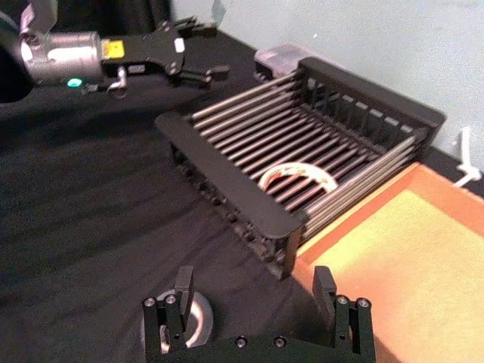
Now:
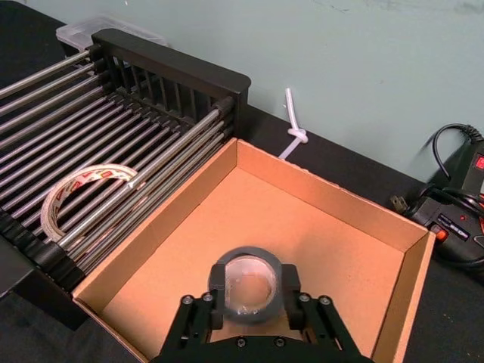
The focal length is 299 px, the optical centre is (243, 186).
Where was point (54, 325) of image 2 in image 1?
[264, 273]
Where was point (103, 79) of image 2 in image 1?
[296, 95]
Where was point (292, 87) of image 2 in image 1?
[471, 127]
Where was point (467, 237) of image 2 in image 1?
out of view
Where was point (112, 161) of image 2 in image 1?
[303, 161]
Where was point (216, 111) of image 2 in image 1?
[413, 138]
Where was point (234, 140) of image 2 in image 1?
[417, 165]
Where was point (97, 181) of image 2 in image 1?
[291, 175]
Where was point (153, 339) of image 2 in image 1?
hidden
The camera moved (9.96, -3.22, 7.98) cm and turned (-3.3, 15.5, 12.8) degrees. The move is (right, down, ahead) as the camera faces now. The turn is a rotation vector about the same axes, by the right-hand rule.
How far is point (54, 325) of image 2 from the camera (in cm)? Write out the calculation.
Match in image 1: (264, 273)
Lens distortion: small
Corrected for the turn = (264, 273) rotated by (3.3, -15.5, -12.8) degrees = (200, 258)
Parallax in x = 200 − 54 = 146 px
Pixels from centre = 200 − 243 = -43 px
Depth = (focal length × move right − pixels from centre × move ahead) ÷ parallax = (299 × 9.96 − (-43) × 7.98) ÷ 146 = (2978.04 − (-343.14)) ÷ 146 = 3321.18 ÷ 146 = 22.7 cm
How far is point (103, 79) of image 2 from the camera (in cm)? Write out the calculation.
Match in image 1: (296, 95)
Lens distortion: small
Corrected for the turn = (296, 95) rotated by (3.3, -15.5, -12.8) degrees = (192, 75)
Parallax in x = 192 − 103 = 89 px
Pixels from centre = 192 − 243 = -51 px
Depth = (focal length × move right − pixels from centre × move ahead) ÷ parallax = (299 × 9.96 − (-51) × 7.98) ÷ 89 = (2978.04 − (-406.98)) ÷ 89 = 3385.02 ÷ 89 = 38.0 cm
